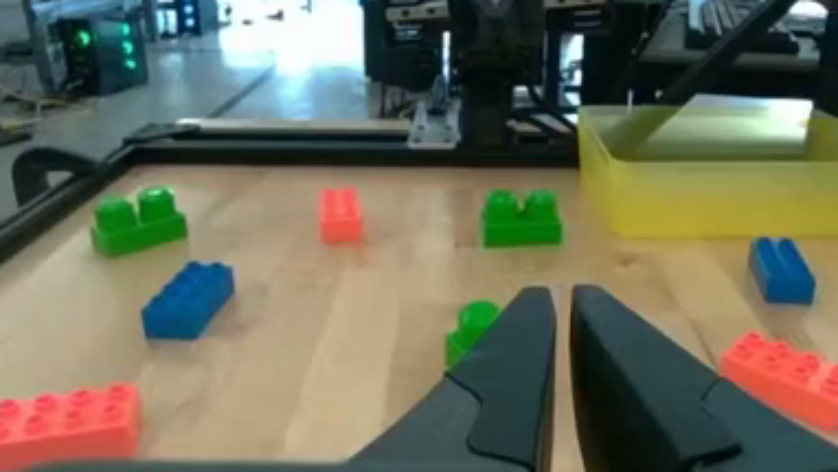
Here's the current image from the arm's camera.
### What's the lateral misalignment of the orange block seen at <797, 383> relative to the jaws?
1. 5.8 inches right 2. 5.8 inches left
1

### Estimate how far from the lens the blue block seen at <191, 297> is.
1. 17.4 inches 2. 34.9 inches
1

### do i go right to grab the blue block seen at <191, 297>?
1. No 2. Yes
1

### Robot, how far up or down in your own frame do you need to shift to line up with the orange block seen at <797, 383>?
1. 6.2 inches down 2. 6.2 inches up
1

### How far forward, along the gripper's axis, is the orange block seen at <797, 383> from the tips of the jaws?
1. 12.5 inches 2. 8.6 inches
2

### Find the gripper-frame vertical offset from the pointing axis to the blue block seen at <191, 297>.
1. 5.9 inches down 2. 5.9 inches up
1

